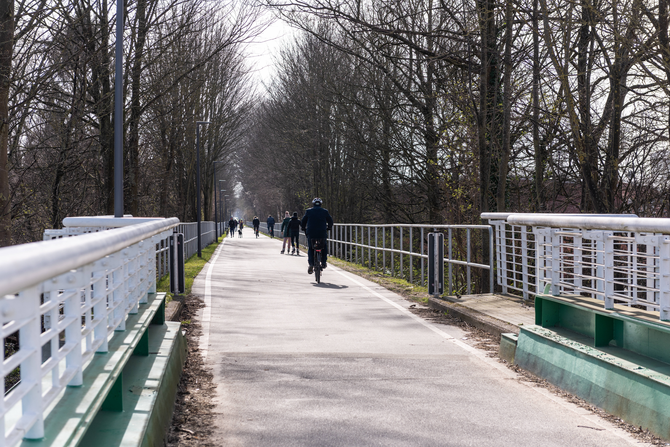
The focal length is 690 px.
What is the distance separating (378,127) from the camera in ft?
83.7

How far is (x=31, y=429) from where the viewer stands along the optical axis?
2504 millimetres

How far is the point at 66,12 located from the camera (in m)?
11.5

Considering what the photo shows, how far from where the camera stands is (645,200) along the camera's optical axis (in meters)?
12.3

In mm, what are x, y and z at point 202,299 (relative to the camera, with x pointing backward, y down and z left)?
(-11750, 1295, 2249)

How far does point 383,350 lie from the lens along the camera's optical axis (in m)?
7.32

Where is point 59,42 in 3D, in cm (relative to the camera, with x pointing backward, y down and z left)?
(-1112, -292, 445)

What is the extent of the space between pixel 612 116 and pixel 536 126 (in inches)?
90.3

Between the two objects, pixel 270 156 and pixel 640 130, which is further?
pixel 270 156

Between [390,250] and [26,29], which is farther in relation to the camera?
[390,250]

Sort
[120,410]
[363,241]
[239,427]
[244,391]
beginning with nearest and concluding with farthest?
[120,410], [239,427], [244,391], [363,241]

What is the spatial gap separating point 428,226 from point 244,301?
3.65 m

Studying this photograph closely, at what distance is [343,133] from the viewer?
2519 centimetres

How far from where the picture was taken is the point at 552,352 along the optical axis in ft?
19.6

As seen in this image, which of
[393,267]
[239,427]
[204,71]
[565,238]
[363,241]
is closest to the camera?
[239,427]

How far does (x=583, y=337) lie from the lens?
6020 millimetres

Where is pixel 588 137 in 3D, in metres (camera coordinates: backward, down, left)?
(-11.15, -1.39, -4.10)

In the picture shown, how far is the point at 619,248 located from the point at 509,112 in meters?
3.35

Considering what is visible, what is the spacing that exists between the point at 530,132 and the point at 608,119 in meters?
4.34

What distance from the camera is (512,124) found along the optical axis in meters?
16.4

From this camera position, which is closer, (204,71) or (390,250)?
(390,250)

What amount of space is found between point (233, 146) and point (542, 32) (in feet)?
154

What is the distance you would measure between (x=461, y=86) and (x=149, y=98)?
331 inches
